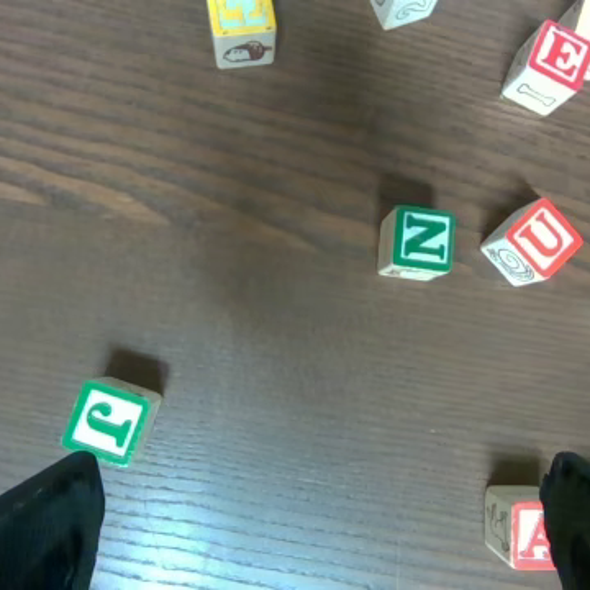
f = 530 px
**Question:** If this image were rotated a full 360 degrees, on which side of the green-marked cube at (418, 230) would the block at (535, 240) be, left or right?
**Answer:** Right.

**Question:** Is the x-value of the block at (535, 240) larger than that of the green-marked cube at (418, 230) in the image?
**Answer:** Yes.

